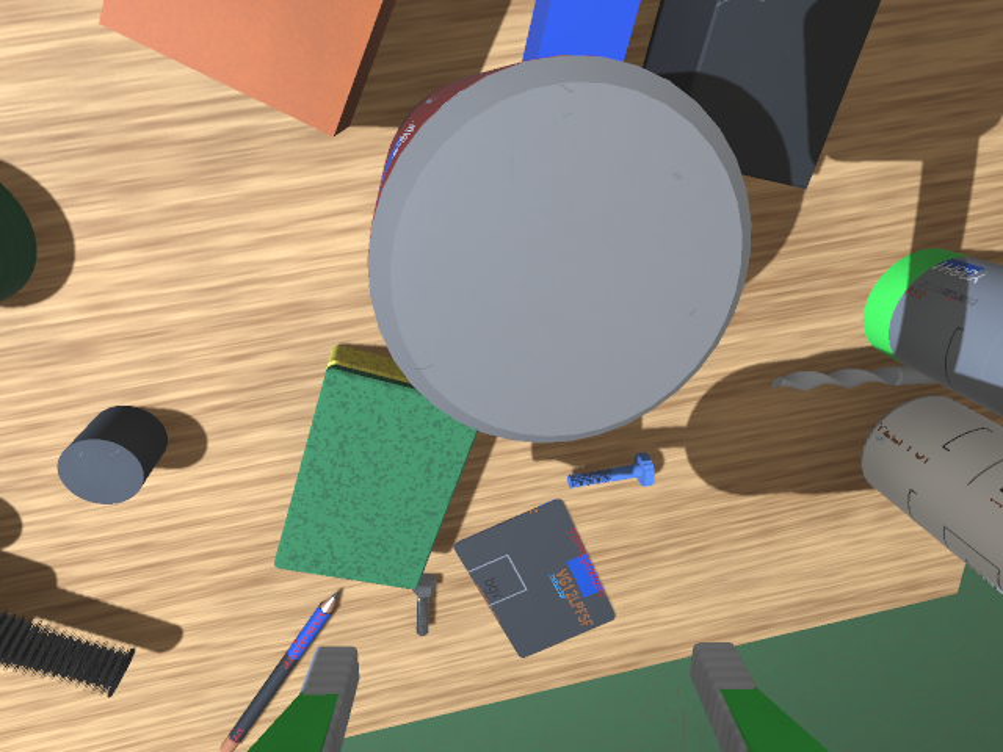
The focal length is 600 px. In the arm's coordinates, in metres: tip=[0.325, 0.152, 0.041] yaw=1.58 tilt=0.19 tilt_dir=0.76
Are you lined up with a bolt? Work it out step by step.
Bolt: pixel (616, 473)
Going straight down, the gripper lands at: (473, 427)
Error right in the picture ≈ 0.060 m
Error up in the picture ≈ -0.023 m
Picture right, in the arm's axes = (cos(yaw), sin(yaw)) = (cos(1.58), sin(1.58)) = (-0.009, 1.000)
Picture up, in the arm's axes = (-sin(yaw), cos(yaw)) = (-1.000, -0.009)
Move = error right × picture right + error up × picture up = 0.060 × (-0.009, 1.000) + (-0.023) × (-1.000, -0.009) = (0.022, 0.060) m
Goal = tip + move = (0.325, 0.152) + (0.022, 0.060) = (0.347, 0.212) m
Length of the move = √(0.022² + 0.060²) = 0.064 m
Lined up (within 0.02 m)? 0.064 ≥ 0.02, so no
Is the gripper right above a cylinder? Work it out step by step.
Cylinder: pixel (113, 455)
Going straight down, the gripper lands at: (473, 427)
Error right in the picture ≈ -0.125 m
Error up in the picture ≈ 0.013 m (measured parallel to the ground, though from here the point appears below the landing spot)
Picture right, in the arm's axes = (cos(yaw), sin(yaw)) = (cos(1.58), sin(1.58)) = (-0.009, 1.000)
Picture up, in the arm's axes = (-sin(yaw), cos(yaw)) = (-1.000, -0.009)
Move = error right × picture right + error up × picture up = -0.125 × (-0.009, 1.000) + 0.013 × (-1.000, -0.009) = (-0.012, -0.125) m
Goal = tip + move = (0.325, 0.152) + (-0.012, -0.125) = (0.313, 0.027) m
Length of the move = √((-0.012)² + (-0.125)²) = 0.126 m
Lined up (within 0.02 m)? 0.126 ≥ 0.02, so no
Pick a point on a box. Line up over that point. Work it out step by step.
Box: pixel (764, 72)
Going straight down, the gripper lands at: (473, 427)
Error right in the picture ≈ 0.076 m
Error up in the picture ≈ 0.130 m
Picture right, in the arm's axes = (cos(yaw), sin(yaw)) = (cos(1.58), sin(1.58)) = (-0.009, 1.000)
Picture up, in the arm's axes = (-sin(yaw), cos(yaw)) = (-1.000, -0.009)
Move = error right × picture right + error up × picture up = 0.076 × (-0.009, 1.000) + 0.130 × (-1.000, -0.009) = (-0.131, 0.075) m
Goal = tip + move = (0.325, 0.152) + (-0.131, 0.075) = (0.194, 0.227) m
Length of the move = √((-0.131)² + 0.075²) = 0.151 m
Lined up to begin with (within 0.02 m)? 0.151 ≥ 0.02, so no
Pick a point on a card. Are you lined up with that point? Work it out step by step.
Card: pixel (536, 578)
Going straight down, the gripper lands at: (473, 427)
Error right in the picture ≈ 0.029 m
Error up in the picture ≈ -0.085 m
Picture right, in the arm's axes = (cos(yaw), sin(yaw)) = (cos(1.58), sin(1.58)) = (-0.009, 1.000)
Picture up, in the arm's axes = (-sin(yaw), cos(yaw)) = (-1.000, -0.009)
Move = error right × picture right + error up × picture up = 0.029 × (-0.009, 1.000) + (-0.085) × (-1.000, -0.009) = (0.085, 0.030) m
Goal = tip + move = (0.325, 0.152) + (0.085, 0.030) = (0.410, 0.182) m
Length of the move = √(0.085² + 0.030²) = 0.090 m
Lined up (within 0.02 m)? 0.090 ≥ 0.02, so no
